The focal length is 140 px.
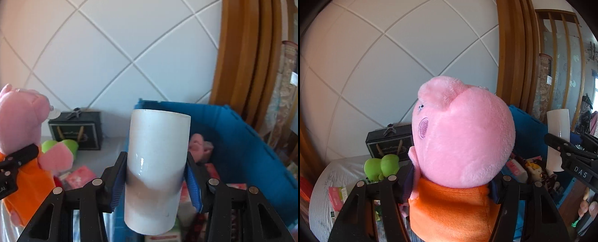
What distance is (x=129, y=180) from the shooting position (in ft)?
0.32

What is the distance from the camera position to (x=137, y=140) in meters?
0.10

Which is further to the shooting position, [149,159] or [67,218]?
[149,159]

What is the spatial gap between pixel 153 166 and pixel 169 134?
24 millimetres

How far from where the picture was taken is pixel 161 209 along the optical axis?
0.297ft

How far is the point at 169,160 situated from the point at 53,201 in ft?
0.26

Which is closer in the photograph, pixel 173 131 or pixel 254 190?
pixel 254 190

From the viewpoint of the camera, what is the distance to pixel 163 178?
9.0 cm

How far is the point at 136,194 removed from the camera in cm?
9.3

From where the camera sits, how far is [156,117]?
90mm

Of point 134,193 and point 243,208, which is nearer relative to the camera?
point 243,208

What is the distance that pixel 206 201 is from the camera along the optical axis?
61mm

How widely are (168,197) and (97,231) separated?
6.3 centimetres

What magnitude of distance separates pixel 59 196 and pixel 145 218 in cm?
6.6

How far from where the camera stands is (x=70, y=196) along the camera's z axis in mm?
64

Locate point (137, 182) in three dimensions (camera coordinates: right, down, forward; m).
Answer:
(-0.008, 0.044, 0.093)

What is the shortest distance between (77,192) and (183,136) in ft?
0.26

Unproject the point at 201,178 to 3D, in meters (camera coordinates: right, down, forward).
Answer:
(0.032, 0.036, 0.078)

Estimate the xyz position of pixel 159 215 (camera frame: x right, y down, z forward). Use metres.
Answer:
(0.007, 0.073, 0.090)

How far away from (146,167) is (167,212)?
4.5 centimetres

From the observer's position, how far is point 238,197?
2.34 inches
